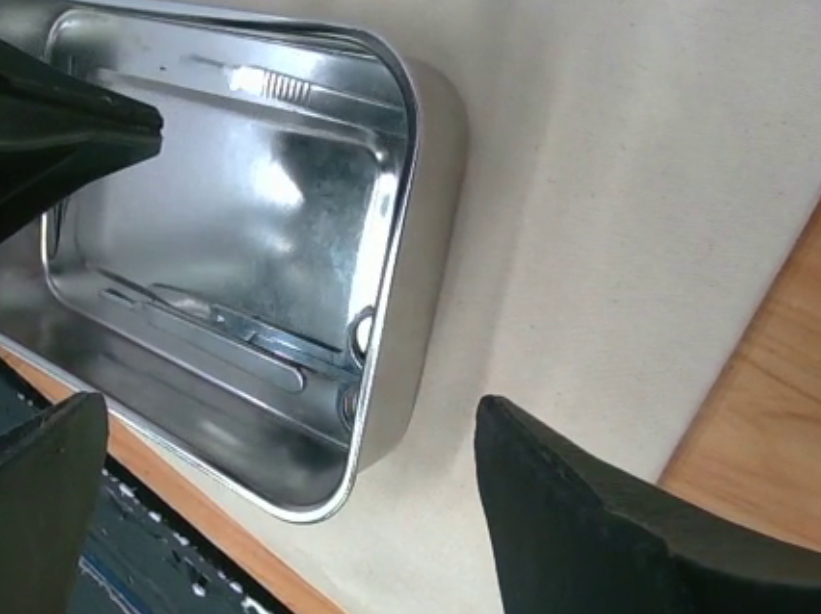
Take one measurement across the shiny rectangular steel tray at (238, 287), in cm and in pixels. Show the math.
Actual size ~ 15.7 cm
Edge pixels: (160, 442), (221, 12)
Size in pixels = sqrt((221 - 160)**2 + (442 - 12)**2) = 434 px
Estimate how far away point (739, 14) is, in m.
0.18
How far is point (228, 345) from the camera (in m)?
0.32
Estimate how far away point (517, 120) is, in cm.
22.4
